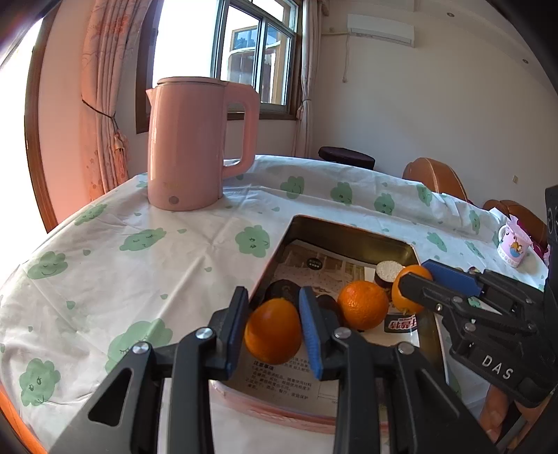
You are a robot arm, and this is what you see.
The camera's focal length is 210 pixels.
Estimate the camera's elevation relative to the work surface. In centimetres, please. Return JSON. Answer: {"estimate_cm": 15.5}
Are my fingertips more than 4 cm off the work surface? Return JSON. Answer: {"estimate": true}
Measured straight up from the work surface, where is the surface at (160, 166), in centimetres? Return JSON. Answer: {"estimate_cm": 7.1}
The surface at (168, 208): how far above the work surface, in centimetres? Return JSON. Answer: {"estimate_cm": 0.0}
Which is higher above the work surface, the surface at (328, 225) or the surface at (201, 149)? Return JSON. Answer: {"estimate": "surface at (201, 149)"}
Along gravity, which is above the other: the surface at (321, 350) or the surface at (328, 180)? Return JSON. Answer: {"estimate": "surface at (321, 350)"}
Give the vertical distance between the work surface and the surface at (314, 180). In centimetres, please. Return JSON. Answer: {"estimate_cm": 3.1}
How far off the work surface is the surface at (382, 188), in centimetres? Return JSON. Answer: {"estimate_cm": 4.0}
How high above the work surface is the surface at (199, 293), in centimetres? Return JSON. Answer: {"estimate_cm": 0.0}
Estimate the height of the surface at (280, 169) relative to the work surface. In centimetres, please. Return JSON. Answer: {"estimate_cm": 4.1}
